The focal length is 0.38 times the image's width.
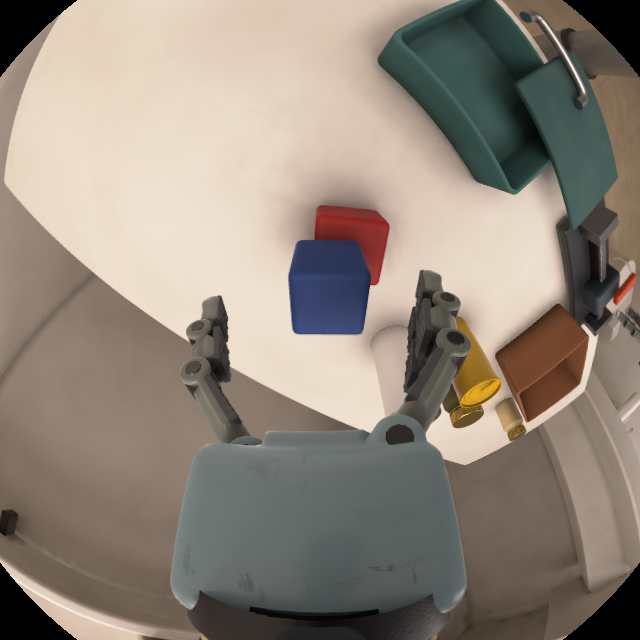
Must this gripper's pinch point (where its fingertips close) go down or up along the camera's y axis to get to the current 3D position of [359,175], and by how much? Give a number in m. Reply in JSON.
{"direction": "up", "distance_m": 0.122}

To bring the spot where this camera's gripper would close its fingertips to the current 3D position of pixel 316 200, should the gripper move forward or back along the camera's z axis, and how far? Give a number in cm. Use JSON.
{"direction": "forward", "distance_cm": 6.3}

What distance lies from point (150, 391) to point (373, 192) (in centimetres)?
108.3

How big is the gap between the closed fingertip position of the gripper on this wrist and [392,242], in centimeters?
13.5

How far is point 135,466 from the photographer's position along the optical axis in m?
0.593

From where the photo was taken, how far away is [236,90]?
136 mm

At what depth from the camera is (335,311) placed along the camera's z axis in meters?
0.152

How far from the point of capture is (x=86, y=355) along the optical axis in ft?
2.176

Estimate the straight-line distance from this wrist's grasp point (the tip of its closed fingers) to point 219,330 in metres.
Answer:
0.061

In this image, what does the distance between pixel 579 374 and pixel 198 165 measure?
2.304 feet

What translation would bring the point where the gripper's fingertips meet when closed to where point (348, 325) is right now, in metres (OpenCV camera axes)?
(0.020, 0.014, 0.014)

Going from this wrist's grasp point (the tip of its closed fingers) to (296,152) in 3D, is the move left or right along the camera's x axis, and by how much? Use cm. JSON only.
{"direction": "left", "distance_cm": 2.0}

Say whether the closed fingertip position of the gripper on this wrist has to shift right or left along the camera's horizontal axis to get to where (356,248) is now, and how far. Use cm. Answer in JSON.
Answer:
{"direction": "right", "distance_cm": 2.7}

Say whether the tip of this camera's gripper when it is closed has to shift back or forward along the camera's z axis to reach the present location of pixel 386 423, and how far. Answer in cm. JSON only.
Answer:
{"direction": "back", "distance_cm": 8.7}

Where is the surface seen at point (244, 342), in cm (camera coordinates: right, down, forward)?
(-10.4, 3.1, 32.1)

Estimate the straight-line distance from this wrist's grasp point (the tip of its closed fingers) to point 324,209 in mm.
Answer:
95

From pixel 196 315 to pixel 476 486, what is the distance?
10.208 feet

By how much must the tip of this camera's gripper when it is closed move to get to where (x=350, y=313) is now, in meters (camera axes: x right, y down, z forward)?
(0.020, 0.006, 0.007)

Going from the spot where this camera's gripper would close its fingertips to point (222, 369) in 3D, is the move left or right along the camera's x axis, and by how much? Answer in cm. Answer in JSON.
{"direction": "left", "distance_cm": 4.4}

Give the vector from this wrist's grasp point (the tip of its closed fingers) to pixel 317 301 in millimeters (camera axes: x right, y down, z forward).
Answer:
(-1, -1, 2)
